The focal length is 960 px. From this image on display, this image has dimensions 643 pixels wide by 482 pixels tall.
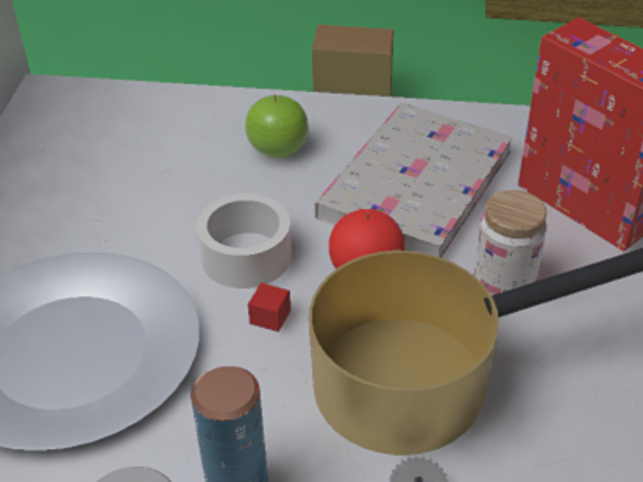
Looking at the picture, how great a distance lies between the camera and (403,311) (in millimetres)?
963

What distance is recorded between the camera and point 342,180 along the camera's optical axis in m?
1.106

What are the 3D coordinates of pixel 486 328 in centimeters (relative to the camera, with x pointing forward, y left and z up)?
(88.5, -15.4, -8.2)

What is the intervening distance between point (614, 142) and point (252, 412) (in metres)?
0.493

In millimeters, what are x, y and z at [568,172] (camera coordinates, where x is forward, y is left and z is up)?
(1055, -277, 77)

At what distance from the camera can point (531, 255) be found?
0.944 m

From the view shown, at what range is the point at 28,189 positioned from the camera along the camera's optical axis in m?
1.137

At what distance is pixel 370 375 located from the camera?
3.014 ft

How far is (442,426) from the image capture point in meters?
0.836

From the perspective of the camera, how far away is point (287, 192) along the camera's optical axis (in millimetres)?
1128

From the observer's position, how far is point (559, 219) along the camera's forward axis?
1088 millimetres

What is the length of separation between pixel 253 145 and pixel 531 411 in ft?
1.549

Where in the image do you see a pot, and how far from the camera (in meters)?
(422, 342), 0.948 meters
